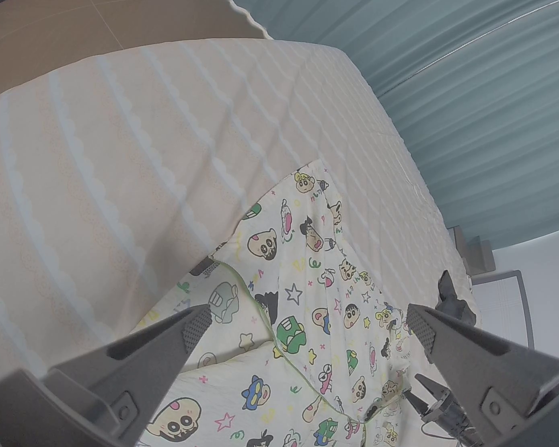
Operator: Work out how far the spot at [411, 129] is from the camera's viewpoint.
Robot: About 43.8 in.
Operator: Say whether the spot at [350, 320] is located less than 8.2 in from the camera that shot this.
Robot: Nope.
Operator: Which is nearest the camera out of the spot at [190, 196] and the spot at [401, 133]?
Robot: The spot at [190, 196].
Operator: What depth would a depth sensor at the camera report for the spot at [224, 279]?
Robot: About 9.4 in.
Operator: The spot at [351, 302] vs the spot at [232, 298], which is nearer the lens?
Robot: The spot at [232, 298].
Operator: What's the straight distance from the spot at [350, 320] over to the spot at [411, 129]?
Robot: About 52.1 in.
